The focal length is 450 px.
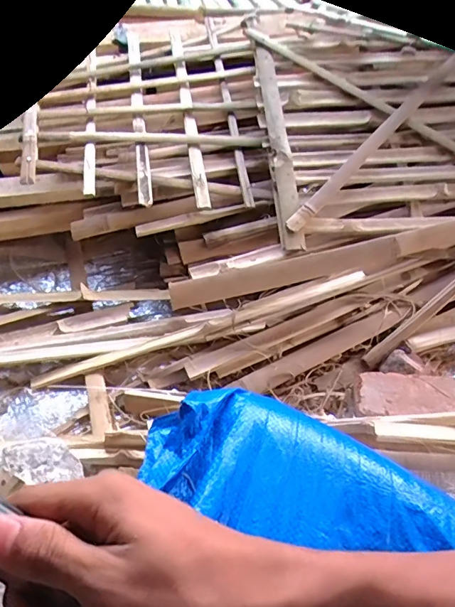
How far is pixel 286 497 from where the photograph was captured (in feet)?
1.257

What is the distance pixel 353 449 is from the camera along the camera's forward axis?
1.427 feet

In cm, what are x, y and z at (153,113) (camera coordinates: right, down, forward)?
(-13.6, -34.8, 81.6)

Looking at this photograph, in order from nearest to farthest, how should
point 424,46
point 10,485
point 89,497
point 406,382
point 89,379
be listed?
point 89,497 → point 10,485 → point 406,382 → point 89,379 → point 424,46

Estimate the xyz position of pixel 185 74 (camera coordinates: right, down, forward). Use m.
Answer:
(-0.081, -0.446, 0.867)

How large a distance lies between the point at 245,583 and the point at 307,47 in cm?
99.1

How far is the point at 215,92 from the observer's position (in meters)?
0.858

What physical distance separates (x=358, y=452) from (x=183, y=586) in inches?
11.25

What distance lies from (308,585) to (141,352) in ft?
1.615

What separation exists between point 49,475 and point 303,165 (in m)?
0.580

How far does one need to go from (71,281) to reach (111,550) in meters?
0.661

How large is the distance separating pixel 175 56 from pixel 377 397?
2.489 feet

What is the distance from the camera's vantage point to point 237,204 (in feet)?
2.404

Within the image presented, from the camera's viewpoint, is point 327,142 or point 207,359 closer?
point 207,359

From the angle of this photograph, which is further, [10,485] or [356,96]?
[356,96]

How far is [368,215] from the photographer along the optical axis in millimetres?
719

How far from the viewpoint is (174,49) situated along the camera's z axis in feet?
2.972

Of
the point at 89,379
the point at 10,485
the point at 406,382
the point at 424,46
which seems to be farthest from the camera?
the point at 424,46

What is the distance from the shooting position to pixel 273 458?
1.325 feet

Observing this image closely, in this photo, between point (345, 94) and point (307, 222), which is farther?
point (345, 94)

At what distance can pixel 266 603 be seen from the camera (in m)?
0.198

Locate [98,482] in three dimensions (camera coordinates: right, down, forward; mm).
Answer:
(-63, 88, 218)

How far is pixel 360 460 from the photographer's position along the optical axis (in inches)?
16.54
